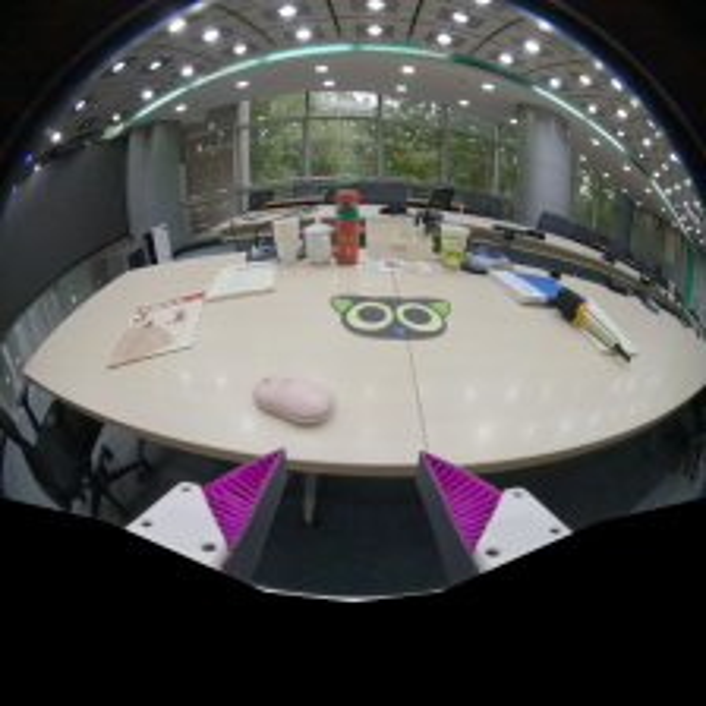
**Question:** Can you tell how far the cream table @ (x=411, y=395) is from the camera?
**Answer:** Somewhere near 35.0 centimetres.

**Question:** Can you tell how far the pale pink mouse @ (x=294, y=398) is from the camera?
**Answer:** Somewhere near 30.8 centimetres.

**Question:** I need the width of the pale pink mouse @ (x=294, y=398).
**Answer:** Roughly 4.9 centimetres.

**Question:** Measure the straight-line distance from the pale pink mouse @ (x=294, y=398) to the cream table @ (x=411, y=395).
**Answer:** It comes to 14.8 centimetres.

